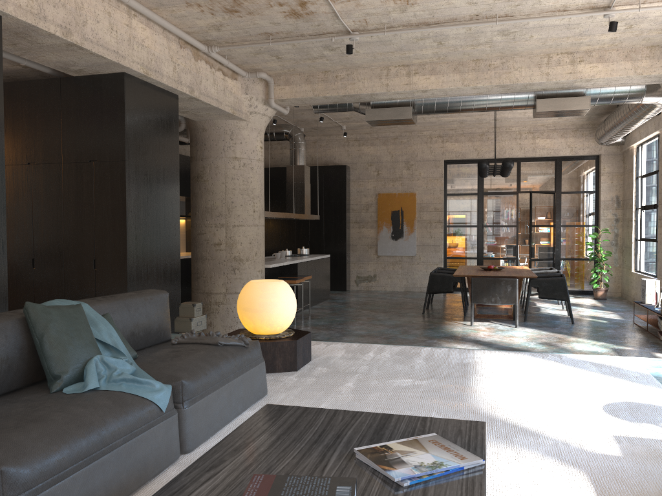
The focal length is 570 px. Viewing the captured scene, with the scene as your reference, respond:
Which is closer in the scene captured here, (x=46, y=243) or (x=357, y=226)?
(x=46, y=243)

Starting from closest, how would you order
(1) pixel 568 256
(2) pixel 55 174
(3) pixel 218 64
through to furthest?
(2) pixel 55 174, (3) pixel 218 64, (1) pixel 568 256

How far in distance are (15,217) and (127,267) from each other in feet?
4.56

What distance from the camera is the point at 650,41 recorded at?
6.62 m

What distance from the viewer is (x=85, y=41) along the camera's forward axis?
15.6 feet

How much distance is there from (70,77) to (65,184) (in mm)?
1057

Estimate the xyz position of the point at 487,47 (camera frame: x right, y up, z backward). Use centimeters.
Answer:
(186, 238, -681)

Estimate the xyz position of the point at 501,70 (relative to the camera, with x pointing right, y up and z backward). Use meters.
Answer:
(2.14, 2.23, -7.22)

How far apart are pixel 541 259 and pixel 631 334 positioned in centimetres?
490

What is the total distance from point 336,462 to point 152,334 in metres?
1.87

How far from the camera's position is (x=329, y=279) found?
12215mm

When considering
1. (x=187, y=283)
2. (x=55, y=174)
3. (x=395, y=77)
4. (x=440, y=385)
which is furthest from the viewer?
(x=187, y=283)

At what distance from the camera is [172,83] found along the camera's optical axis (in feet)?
20.0

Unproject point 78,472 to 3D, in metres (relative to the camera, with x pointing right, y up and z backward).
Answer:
(-0.87, -0.77, -1.98)

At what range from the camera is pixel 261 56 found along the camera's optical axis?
23.4ft

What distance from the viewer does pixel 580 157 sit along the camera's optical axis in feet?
42.1

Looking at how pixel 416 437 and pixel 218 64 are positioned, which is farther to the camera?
pixel 218 64

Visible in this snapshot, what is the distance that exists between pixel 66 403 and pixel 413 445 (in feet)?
4.34

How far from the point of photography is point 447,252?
13.7 m

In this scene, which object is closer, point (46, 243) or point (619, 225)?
point (46, 243)

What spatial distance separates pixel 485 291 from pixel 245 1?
5561mm

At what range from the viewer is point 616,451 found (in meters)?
2.70

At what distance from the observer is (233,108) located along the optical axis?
7.54 m
